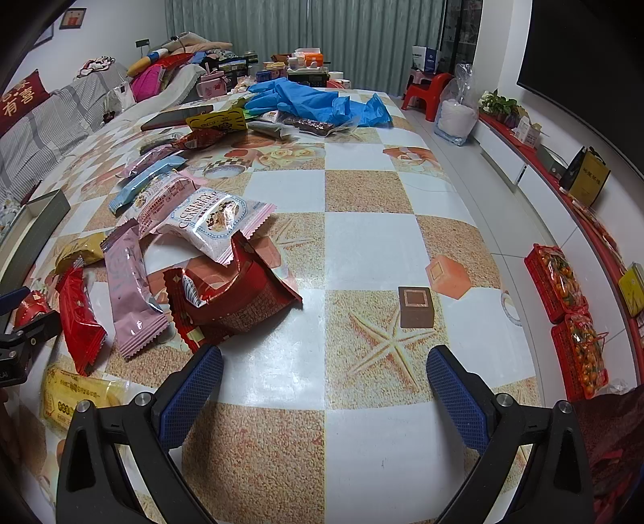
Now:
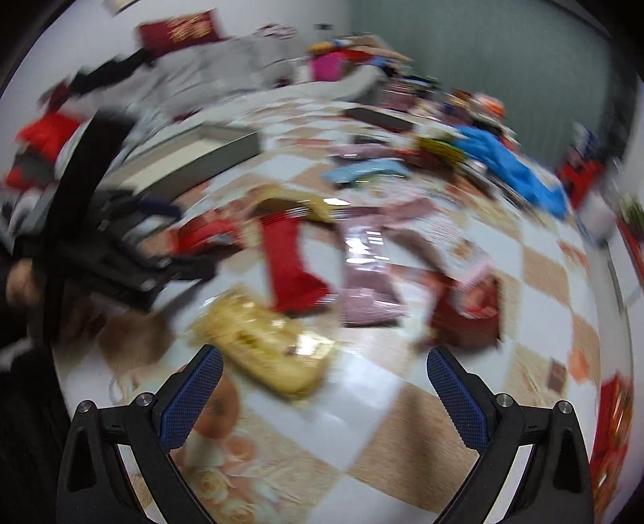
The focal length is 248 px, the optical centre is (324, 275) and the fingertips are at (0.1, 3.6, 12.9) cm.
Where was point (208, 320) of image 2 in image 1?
[44, 401]
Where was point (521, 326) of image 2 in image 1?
[331, 267]
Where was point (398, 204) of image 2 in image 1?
[152, 204]
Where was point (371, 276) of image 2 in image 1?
[128, 299]
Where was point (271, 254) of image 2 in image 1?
[63, 316]
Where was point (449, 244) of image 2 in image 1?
[204, 218]
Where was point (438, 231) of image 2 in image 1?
[193, 210]
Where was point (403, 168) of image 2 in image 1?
[180, 158]
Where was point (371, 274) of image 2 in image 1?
[127, 297]
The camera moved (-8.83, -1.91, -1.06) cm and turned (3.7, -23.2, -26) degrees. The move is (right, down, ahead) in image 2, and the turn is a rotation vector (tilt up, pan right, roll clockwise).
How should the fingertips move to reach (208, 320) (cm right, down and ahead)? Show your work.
Match in image 1: (44, 401)
Lens distortion: too large to triangulate
Depth ≈ 13.5 cm
Right of the camera ≈ -6.9 cm
Down from the camera ≈ 2.7 cm
From the fingertips = (right, down, depth) - fingertips = (-6.9, 2.7, 13.5) - (0.1, 3.6, 12.9) = (-7.0, -0.9, 0.6) cm
Between the fingers? no
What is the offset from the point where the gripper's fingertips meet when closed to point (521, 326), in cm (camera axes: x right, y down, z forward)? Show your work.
Match in image 1: (331, 267)
Lens distortion: too large to triangulate
Depth ≈ 13.9 cm
Right of the camera ≈ 14.5 cm
Down from the camera ≈ 3.8 cm
From the fingertips = (right, down, depth) - fingertips = (14.5, 3.8, 13.9) - (0.1, 3.6, 12.9) = (14.4, 0.2, 1.0) cm
Between the fingers? no
